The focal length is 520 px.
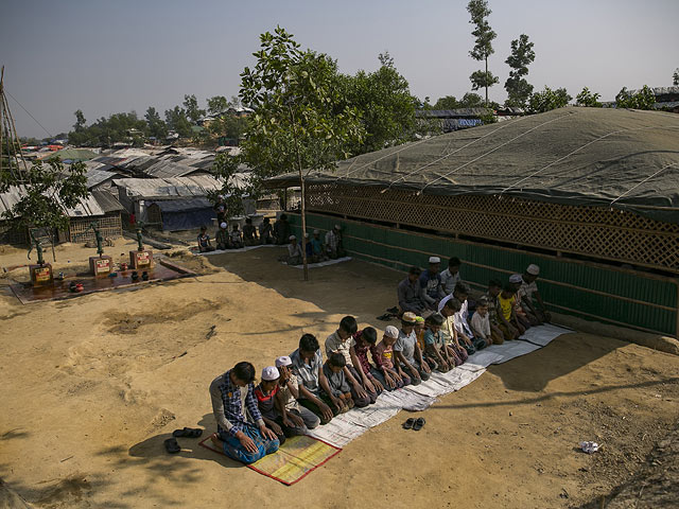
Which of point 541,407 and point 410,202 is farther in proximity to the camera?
point 410,202

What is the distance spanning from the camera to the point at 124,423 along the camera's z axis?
6805mm

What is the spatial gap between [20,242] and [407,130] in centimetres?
1774

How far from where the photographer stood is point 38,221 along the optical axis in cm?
1650

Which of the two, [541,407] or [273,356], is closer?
[541,407]

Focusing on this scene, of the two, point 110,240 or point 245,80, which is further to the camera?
point 110,240

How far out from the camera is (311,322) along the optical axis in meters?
10.6

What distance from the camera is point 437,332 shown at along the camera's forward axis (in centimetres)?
786

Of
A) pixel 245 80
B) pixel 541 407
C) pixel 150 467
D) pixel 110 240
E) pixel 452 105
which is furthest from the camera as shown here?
pixel 452 105

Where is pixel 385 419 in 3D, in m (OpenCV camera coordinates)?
(0.58, 2.07, 6.57)

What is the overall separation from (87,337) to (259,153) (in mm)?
5967

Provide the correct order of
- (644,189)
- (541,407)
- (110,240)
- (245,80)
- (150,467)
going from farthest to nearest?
(110,240), (245,80), (644,189), (541,407), (150,467)

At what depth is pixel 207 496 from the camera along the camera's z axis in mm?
5148

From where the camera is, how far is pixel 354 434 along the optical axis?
623 centimetres

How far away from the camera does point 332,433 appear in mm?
6219

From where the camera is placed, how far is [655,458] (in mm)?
5578

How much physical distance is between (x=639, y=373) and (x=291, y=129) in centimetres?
948

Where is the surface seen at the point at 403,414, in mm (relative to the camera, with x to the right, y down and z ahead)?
(828, 2059, 6762)

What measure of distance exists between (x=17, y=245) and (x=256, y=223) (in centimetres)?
958

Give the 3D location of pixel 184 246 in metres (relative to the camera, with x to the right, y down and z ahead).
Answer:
(-6.22, -0.32, 20.97)

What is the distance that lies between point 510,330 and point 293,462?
16.1ft

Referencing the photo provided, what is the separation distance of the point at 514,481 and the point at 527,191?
613 cm

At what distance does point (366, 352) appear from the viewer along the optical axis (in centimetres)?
710
